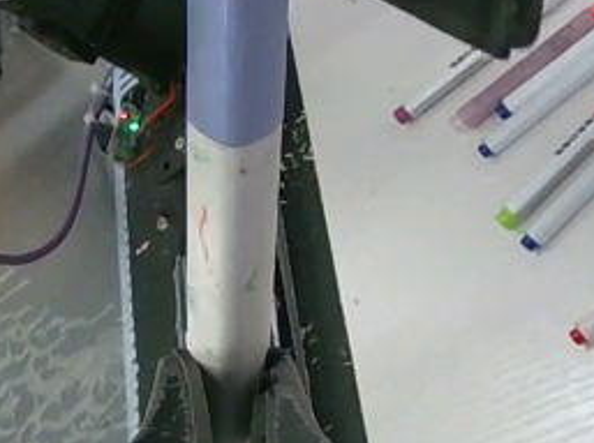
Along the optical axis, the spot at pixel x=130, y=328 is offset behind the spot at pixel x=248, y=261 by 45.1 cm.
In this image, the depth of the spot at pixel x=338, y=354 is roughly 46.3 cm.
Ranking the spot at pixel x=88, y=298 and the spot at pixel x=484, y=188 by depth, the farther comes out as the spot at pixel x=88, y=298.
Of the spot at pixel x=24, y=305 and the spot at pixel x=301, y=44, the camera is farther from the spot at pixel x=24, y=305.
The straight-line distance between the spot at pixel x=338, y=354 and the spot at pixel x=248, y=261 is 34.5 cm.
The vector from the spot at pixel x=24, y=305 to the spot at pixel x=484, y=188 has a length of 39.0 cm.
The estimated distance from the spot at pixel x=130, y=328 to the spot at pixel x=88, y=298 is 6.0 cm.
